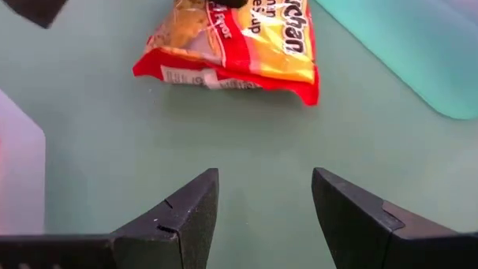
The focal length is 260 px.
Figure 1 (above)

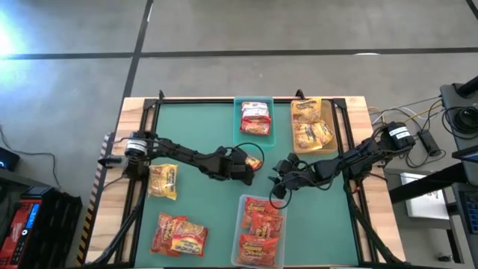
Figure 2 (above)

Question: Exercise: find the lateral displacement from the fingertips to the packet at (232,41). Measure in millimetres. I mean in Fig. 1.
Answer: Left: 19 mm.

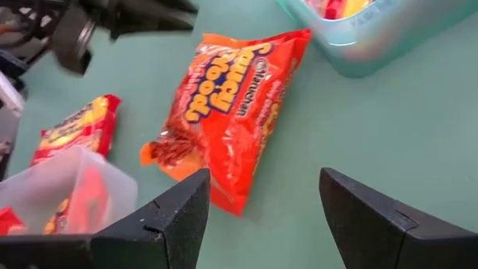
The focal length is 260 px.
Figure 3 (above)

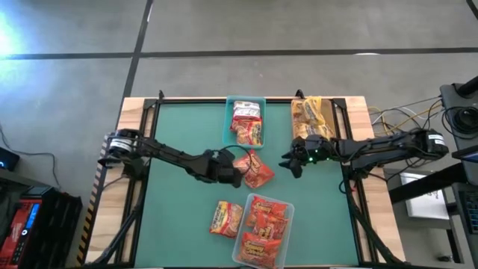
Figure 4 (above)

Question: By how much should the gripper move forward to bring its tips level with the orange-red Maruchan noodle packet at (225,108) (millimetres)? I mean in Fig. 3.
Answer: 100 mm.

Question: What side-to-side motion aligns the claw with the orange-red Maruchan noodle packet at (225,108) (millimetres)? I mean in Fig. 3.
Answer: Left: 28 mm.

